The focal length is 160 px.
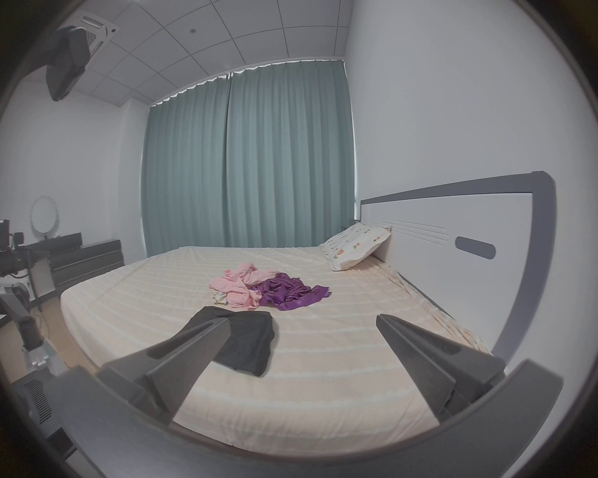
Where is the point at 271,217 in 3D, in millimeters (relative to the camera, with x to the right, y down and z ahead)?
(-321, -268, 1923)

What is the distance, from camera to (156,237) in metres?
2.123

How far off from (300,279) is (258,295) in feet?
0.907

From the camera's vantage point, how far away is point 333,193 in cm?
183.1

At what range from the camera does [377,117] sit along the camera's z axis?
94.0 cm

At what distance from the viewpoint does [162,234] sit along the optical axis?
2101mm

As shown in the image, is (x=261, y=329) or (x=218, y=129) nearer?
(x=261, y=329)

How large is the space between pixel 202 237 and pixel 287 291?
189.7 centimetres

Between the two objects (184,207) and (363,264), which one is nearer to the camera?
(363,264)

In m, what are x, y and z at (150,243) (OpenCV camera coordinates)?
(-2.514, 0.071, 2.160)

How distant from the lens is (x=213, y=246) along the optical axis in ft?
6.610

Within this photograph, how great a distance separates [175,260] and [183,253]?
0.262 meters

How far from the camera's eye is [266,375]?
0.304 m

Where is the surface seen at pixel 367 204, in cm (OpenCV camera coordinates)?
(59.5, -30.1, 130.8)

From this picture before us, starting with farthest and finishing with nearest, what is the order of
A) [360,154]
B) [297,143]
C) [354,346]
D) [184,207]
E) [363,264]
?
1. [184,207]
2. [297,143]
3. [360,154]
4. [363,264]
5. [354,346]

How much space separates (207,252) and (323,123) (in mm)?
1940

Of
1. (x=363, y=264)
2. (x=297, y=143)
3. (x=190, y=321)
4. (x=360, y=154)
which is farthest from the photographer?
(x=297, y=143)

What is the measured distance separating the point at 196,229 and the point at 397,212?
2307mm

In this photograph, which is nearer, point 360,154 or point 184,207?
point 360,154

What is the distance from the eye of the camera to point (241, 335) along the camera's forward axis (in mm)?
396

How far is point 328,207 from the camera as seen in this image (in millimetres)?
1874

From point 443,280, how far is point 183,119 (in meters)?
3.248

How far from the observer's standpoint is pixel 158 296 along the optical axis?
0.609m
